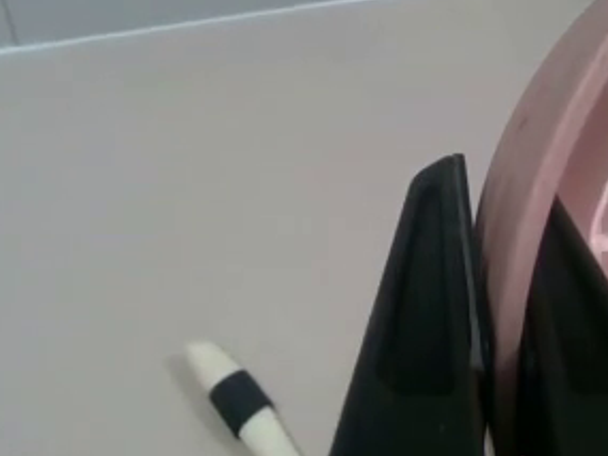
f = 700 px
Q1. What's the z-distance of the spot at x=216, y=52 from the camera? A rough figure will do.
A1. I'd say 597 millimeters.

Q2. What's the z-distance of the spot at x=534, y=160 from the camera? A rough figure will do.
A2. I'd say 82 millimeters.

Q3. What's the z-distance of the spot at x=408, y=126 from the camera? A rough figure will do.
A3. I'd say 564 millimeters.

